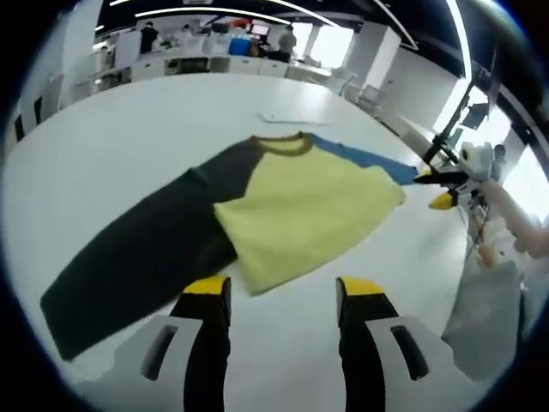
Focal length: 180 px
Determine whether pixel x=184, y=279 is located at a distance greater than 30 cm from the camera. (Y/N)
N

Does the camera see the collar at x=283, y=144 from a shorter distance than pixel x=377, y=318? (Y/N)
N

In this image, is pixel x=289, y=316 over 30 cm away from the camera? (Y/N)
N

Pixel x=399, y=128 vs pixel x=292, y=65: how much deeper into the scene is the first (centimetres)? Number only.
172.7

Give the depth of pixel x=219, y=65 relative to the camera. Measure in centimetres. Number only.
188.8

Tell me how far into the scene pixel x=246, y=139 sits, measured from the camera. Measure in centimetres. Number only.
32.1

What's the spatial distance between pixel x=246, y=139 and the collar at x=283, y=144 (centimetres)? Number only.
7.3

